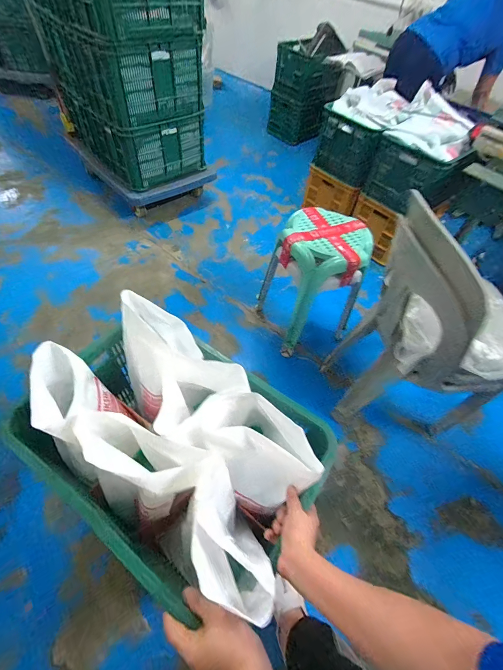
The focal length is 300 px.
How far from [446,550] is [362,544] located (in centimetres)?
29.5

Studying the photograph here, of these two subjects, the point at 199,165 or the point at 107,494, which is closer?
the point at 107,494

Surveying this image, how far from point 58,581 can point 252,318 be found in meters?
1.15

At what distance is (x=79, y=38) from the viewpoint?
133.6cm

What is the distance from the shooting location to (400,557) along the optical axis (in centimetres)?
99.5

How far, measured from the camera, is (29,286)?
1.51 meters

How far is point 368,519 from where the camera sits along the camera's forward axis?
3.437ft

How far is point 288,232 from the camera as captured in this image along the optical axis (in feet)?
3.63

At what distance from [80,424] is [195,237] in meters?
1.62

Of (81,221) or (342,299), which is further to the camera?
(81,221)

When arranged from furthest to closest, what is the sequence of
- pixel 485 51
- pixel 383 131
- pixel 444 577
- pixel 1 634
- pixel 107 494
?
pixel 485 51
pixel 383 131
pixel 444 577
pixel 1 634
pixel 107 494

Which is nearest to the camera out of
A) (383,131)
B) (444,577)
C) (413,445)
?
(444,577)

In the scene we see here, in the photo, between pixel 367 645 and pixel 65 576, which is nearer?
pixel 367 645

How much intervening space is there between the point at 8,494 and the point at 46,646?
0.45m

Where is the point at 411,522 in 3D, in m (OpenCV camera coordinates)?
(0.563, 0.659, 1.066)

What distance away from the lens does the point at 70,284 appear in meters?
1.52

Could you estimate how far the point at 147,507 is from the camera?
54.6 cm

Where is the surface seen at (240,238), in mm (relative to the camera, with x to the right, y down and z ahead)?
(-74, -645, 2031)

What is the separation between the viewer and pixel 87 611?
85.9cm

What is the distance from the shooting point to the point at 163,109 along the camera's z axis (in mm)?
1547

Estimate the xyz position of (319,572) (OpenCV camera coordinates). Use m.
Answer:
(0.090, 0.312, 0.399)

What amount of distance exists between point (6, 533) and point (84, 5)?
1.96 m

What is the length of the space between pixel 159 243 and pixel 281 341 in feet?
3.25
